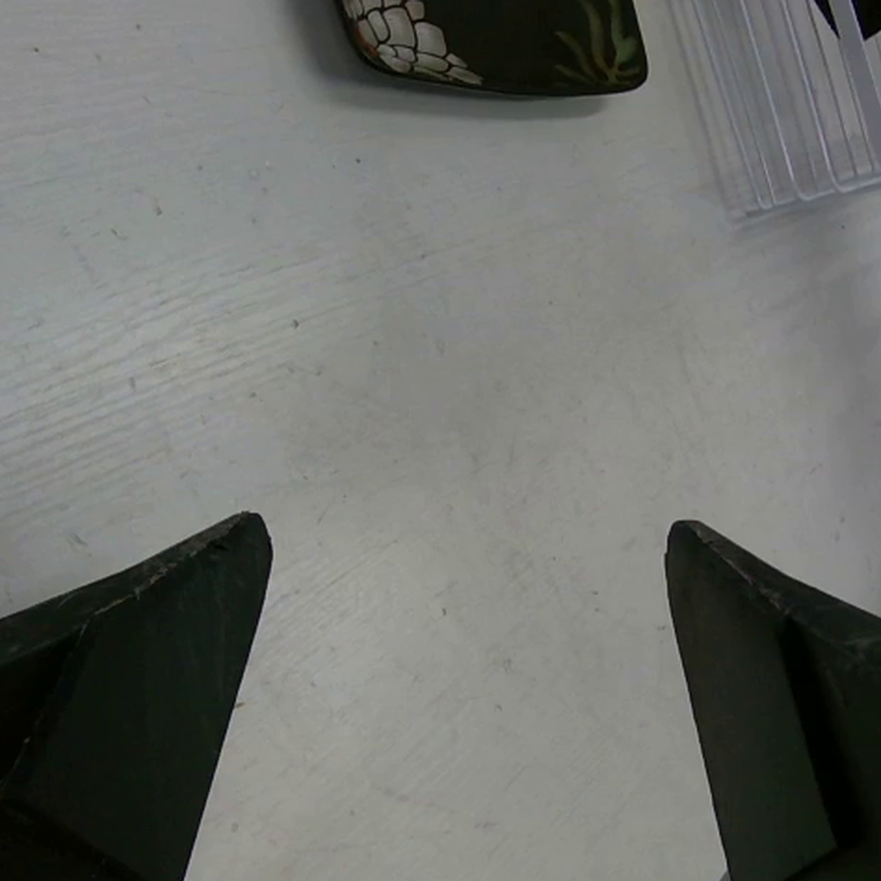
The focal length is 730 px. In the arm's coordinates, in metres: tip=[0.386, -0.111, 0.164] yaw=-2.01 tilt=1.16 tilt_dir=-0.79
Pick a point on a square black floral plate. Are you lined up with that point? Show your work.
Square black floral plate: at (538, 47)
Where the gripper would land, going straight down: (222, 546)
Error right in the image ~ 0.139 m
Error up in the image ~ 0.257 m
Image right, in the arm's axes = (cos(yaw), sin(yaw)) = (cos(-2.01), sin(-2.01)) = (-0.425, -0.905)
Image up, in the arm's axes = (-sin(yaw), cos(yaw)) = (0.905, -0.425)
Move = error right * image right + error up * image up = 0.139 * (-0.425, -0.905) + 0.257 * (0.905, -0.425) = (0.174, -0.235) m
New position = tip + move = (0.386, -0.111) + (0.174, -0.235) = (0.560, -0.346) m
Length of the move = sqrt(0.174**2 + (-0.235)**2) = 0.292 m
Lined up (within 0.02 m)? 0.292 >= 0.02, so no
